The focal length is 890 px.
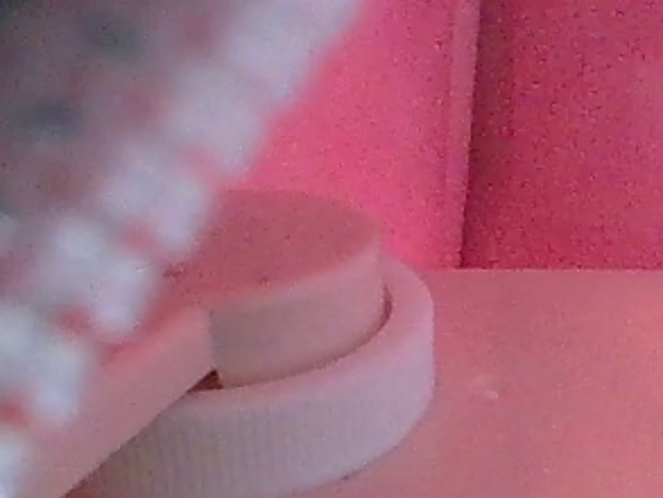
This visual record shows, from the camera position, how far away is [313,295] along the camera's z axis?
70 millimetres

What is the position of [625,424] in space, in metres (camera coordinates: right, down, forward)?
(0.024, 0.015, 0.071)

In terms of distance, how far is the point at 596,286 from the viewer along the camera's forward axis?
94mm

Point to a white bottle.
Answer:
[625, 467]

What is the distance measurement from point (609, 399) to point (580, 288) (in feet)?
0.069

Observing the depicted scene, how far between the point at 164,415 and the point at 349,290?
0.056ft

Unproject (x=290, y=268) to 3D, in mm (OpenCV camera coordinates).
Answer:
(-3, 2, 72)

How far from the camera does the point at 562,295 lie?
93mm

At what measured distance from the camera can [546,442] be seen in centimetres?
7.0

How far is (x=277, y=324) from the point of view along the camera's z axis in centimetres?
6.9

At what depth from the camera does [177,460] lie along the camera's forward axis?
0.066 m

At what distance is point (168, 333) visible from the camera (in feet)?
0.215

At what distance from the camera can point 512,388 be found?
0.078 m
